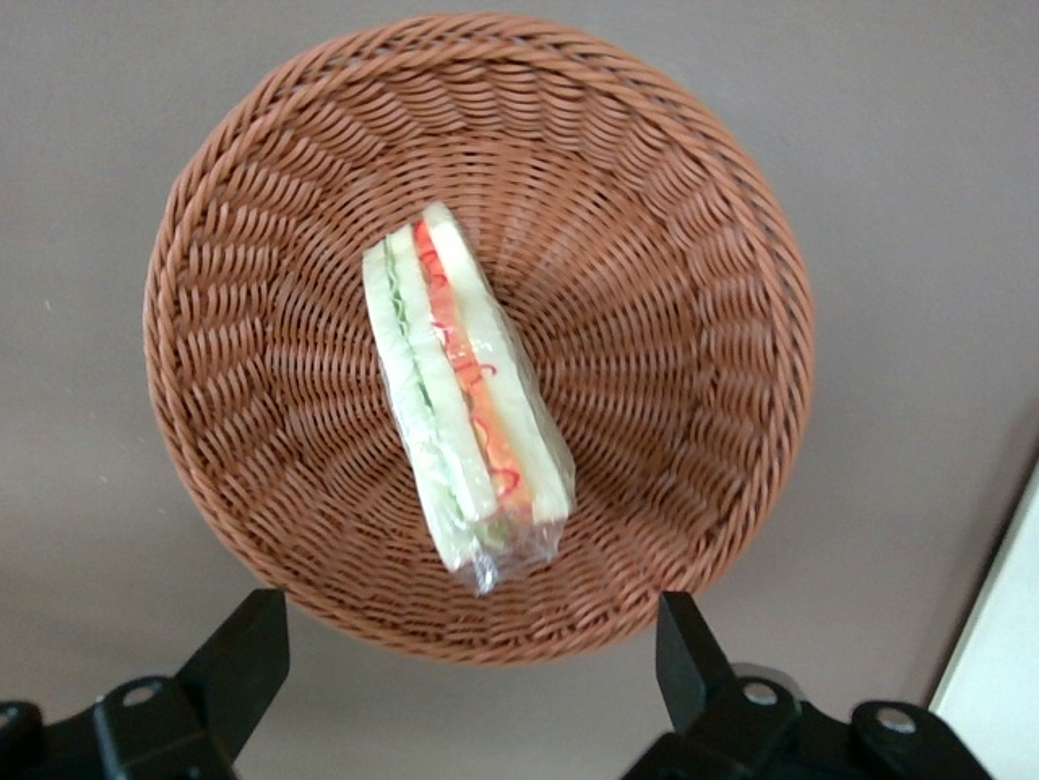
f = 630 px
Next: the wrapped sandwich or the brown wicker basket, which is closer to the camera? The wrapped sandwich.
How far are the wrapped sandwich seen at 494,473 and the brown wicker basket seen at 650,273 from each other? 135mm.
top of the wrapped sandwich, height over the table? 131mm.
